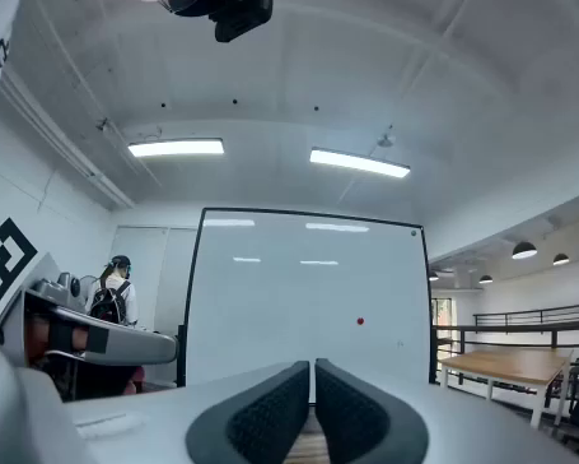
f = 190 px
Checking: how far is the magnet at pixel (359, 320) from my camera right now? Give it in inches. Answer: 29.2 in
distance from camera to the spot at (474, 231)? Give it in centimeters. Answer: 221.7 cm
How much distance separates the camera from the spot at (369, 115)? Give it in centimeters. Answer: 232.3 cm
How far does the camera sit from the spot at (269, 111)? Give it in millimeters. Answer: 2440 mm
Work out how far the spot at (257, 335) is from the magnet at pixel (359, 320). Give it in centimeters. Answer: 44.3 cm
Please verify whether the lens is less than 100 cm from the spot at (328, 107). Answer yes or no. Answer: no
